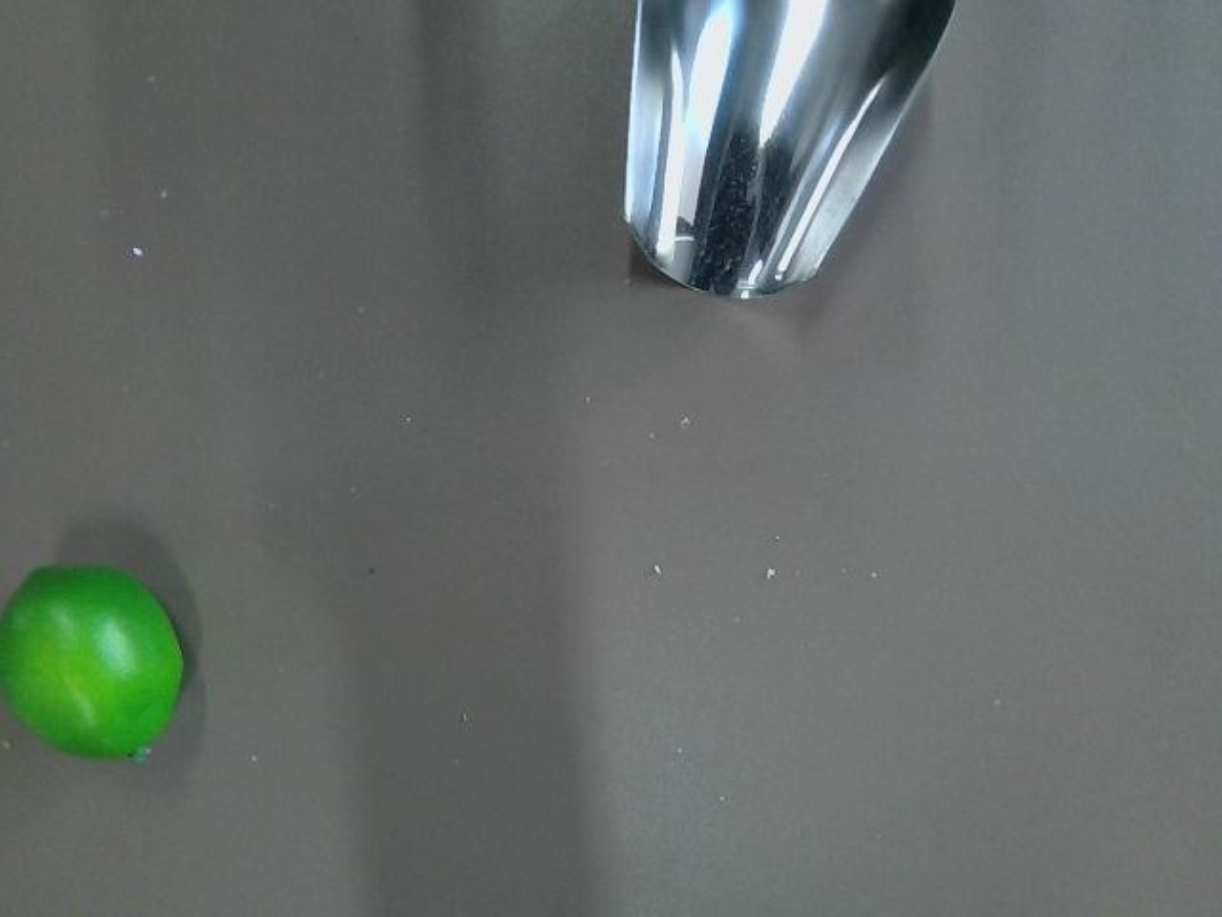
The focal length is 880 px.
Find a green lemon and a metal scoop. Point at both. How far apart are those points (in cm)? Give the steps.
Green lemon: pixel (90, 654), depth ≈ 29.4 cm
Metal scoop: pixel (770, 104), depth ≈ 28.8 cm
Difference across the image ≈ 28.9 cm
Depth difference = 29.4 − 28.8 = 0.6 cm
Distance = √(difference across the image² + depth difference²) = √(28.9² + 0.6²) = 28.9 cm
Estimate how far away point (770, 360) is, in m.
0.31
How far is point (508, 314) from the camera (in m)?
0.32
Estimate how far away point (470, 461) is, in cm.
32.4
